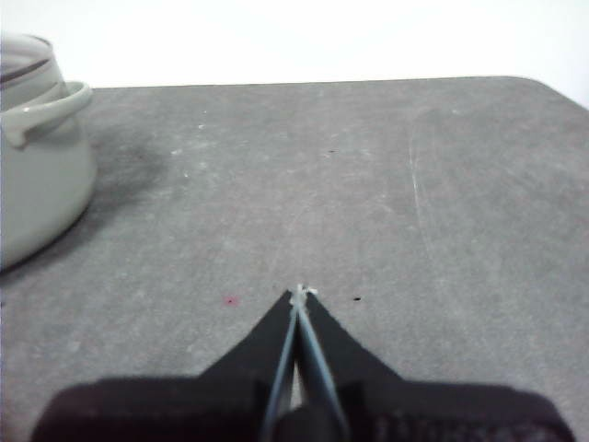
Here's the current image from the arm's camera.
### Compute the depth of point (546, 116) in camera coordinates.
Approx. 56.8 cm

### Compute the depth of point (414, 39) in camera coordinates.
Approx. 66.5 cm

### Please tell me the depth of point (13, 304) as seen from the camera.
Approx. 29.2 cm

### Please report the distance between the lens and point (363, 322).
Approx. 27.3 cm

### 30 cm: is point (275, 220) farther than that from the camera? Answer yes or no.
Yes

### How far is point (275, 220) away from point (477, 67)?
Approx. 51.2 cm

